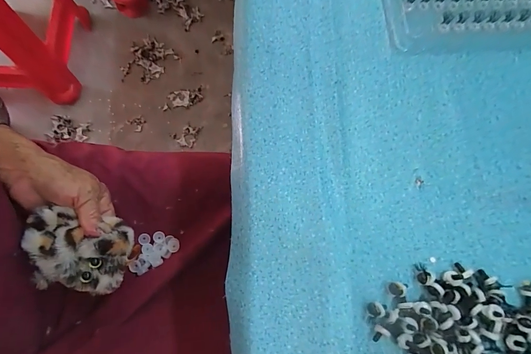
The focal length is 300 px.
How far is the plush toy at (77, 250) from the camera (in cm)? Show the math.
Edge pixels: (21, 246), (134, 246)
Actual size ≈ 11.8 cm
Apparent size = 134 - 21 = 113 px
Depth = focal length · actual size / apparent size = 300 · 11.8 / 113 = 31.3 cm
